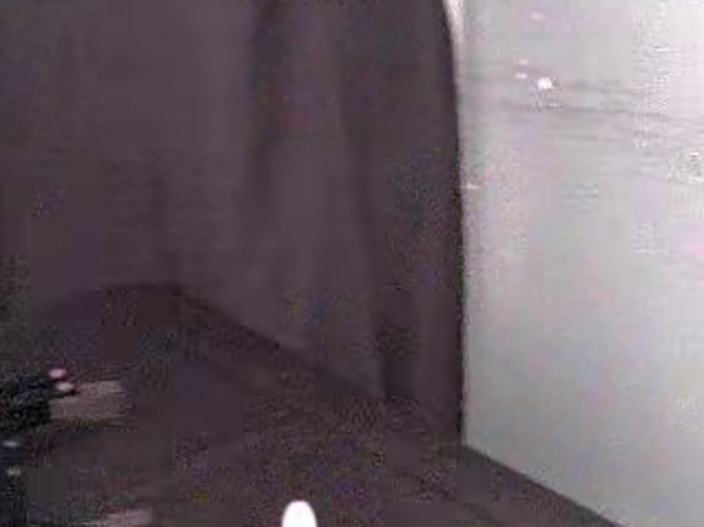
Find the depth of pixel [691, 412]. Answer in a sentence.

The range from the camera to pixel [691, 412] is 80.9 cm.

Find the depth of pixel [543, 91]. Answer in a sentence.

The range from the camera to pixel [543, 91] is 82.8 cm.

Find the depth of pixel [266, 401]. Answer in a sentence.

The range from the camera to pixel [266, 401] is 65.0 cm.

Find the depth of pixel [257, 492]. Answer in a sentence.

The range from the camera to pixel [257, 492] is 54.7 cm.

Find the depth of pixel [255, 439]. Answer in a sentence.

The range from the camera to pixel [255, 439] is 60.3 cm.

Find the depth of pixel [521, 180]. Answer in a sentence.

The range from the camera to pixel [521, 180] is 87.6 cm.

